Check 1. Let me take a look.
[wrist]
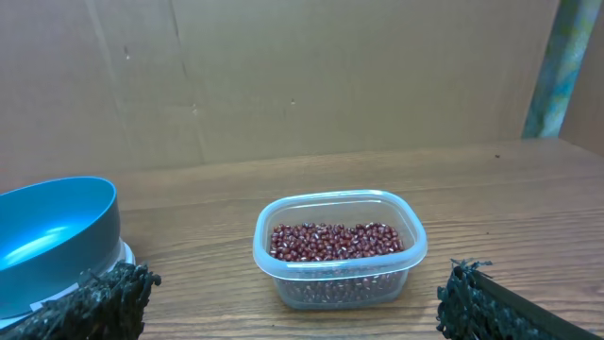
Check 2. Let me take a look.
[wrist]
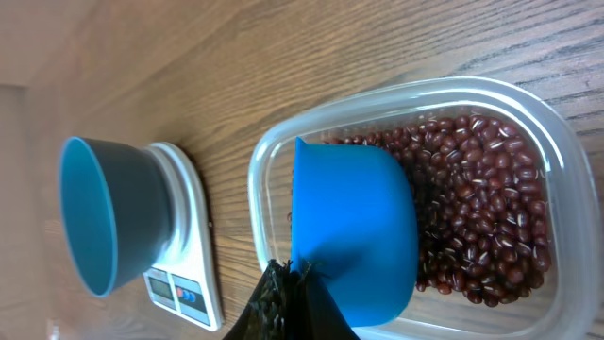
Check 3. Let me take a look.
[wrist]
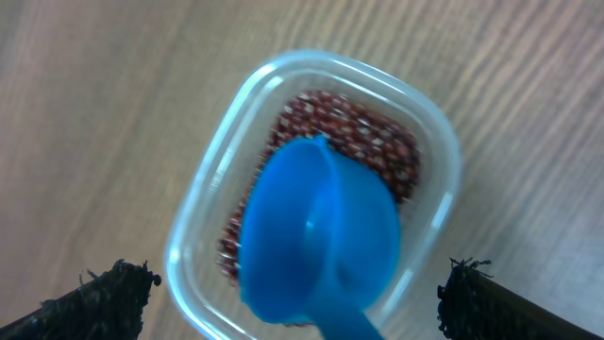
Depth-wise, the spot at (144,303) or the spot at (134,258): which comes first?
The spot at (144,303)
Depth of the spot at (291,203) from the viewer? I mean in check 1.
347 mm
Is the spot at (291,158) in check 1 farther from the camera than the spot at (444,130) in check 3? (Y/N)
Y
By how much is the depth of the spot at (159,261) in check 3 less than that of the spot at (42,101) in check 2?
507 mm
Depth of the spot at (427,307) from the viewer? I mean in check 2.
201 mm
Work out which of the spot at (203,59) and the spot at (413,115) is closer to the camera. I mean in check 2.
The spot at (413,115)
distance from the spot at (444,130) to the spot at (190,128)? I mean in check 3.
187 mm
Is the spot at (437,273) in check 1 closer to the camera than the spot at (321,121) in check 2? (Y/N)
N
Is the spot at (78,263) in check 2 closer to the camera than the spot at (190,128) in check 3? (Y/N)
N
